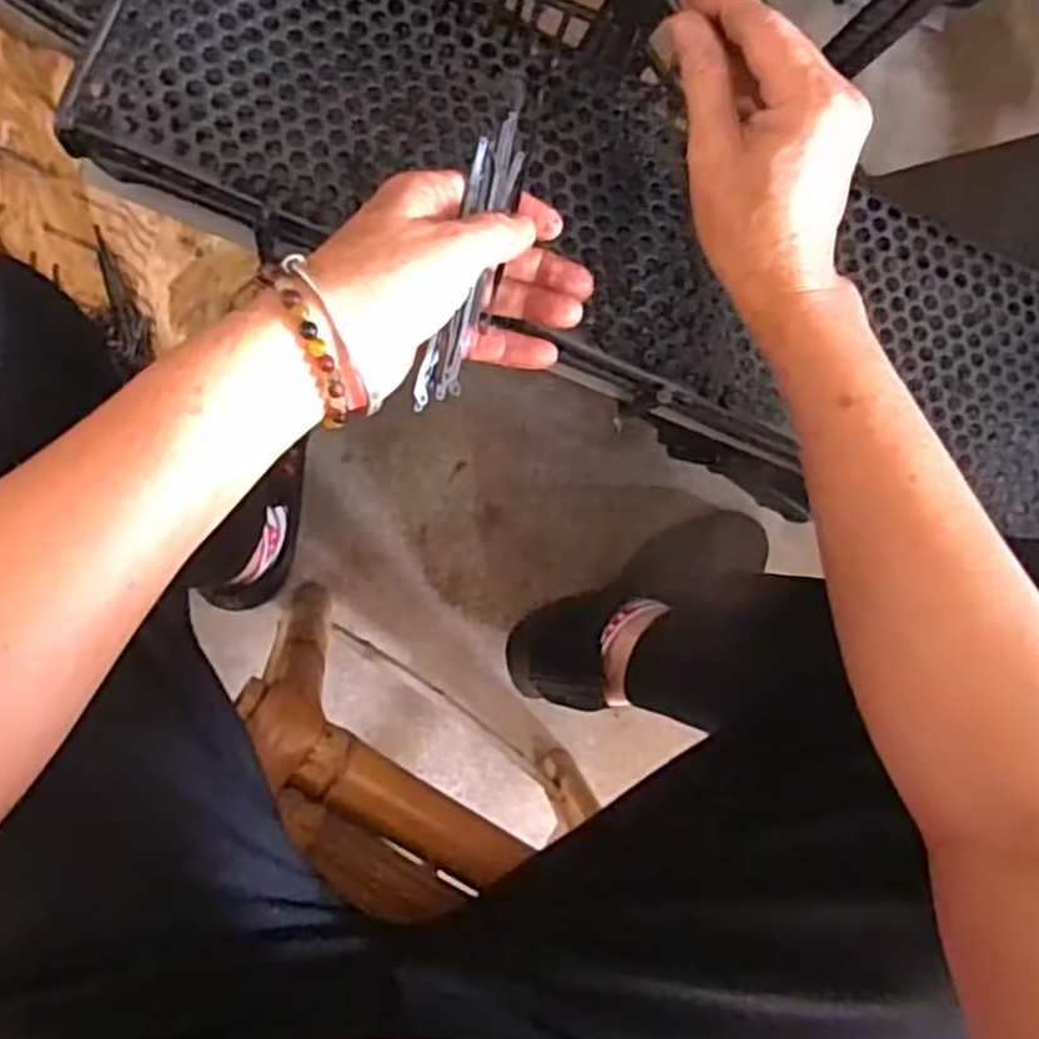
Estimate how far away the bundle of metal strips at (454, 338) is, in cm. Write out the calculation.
Endpoints: (514, 111), (438, 401)
Real size ≈ 12.3 cm
Apparent size = sqrt((514 - 438)^2 + (401 - 111)^2) = 300 px
Focal length ≈ 880 px
Distance = focal length * real size / apparent size = 880 * 12.3 / 300 = 36.1 cm
